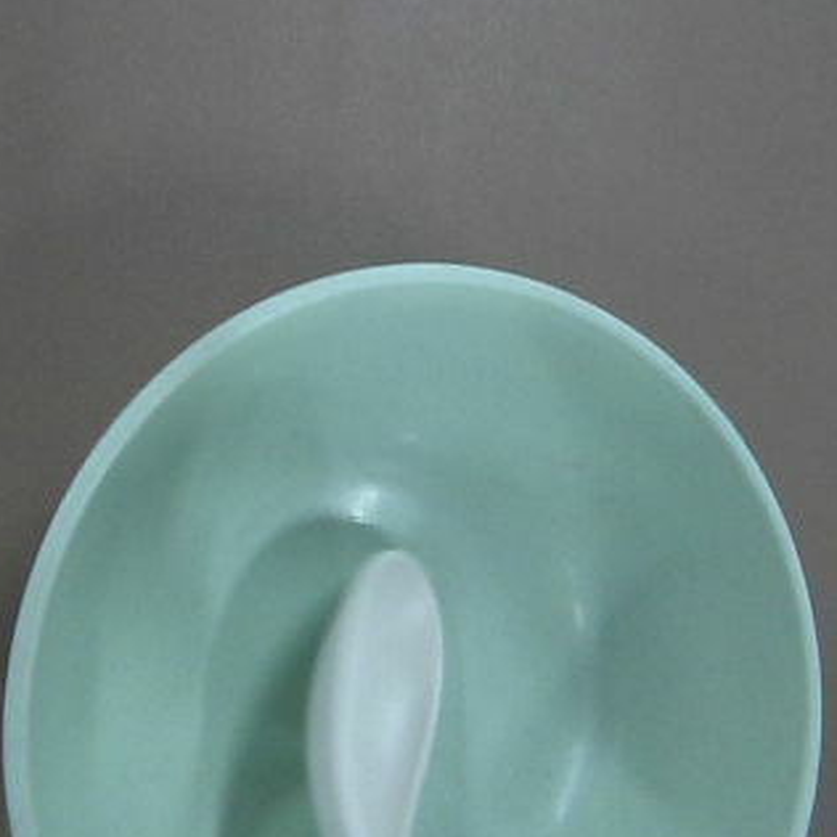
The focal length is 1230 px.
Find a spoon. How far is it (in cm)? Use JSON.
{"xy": [377, 663], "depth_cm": 21.4}
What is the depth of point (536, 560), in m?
0.239
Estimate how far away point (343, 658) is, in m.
0.214
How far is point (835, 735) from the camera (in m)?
0.276
